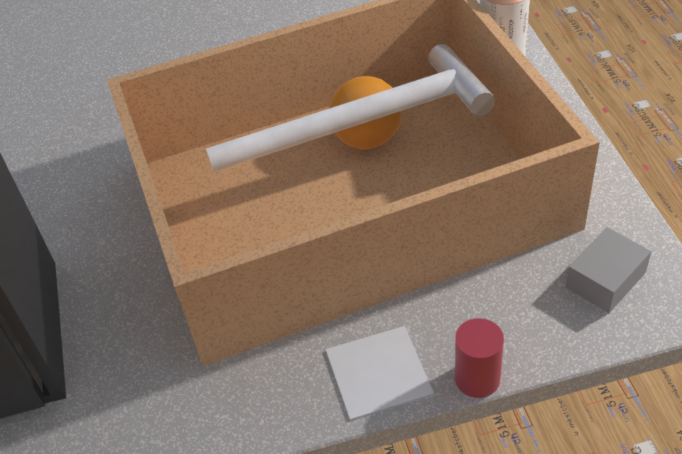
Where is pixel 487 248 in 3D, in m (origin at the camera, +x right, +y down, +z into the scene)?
(0.141, 0.021, 0.881)

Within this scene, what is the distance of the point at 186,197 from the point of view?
992 mm

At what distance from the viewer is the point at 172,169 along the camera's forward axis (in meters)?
1.023

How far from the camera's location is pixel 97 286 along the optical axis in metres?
0.923

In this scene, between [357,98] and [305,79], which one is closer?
[357,98]

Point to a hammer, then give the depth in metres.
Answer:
(361, 111), 0.935 metres

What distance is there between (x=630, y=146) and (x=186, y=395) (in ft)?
4.833

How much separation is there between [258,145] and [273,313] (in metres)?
0.185

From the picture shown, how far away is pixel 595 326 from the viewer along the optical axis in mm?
840

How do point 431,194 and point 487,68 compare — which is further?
point 487,68

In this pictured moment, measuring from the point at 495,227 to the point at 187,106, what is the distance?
366 mm

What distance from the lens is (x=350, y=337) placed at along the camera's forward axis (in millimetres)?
855

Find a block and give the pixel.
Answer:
(607, 269)

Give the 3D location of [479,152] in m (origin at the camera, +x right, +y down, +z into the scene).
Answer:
(0.151, -0.081, 1.000)

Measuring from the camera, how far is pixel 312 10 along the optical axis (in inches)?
47.59

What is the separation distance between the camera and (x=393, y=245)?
825 millimetres

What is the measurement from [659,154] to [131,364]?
4.873 ft

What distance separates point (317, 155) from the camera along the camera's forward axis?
101.8 centimetres

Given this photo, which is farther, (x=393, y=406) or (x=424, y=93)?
(x=424, y=93)
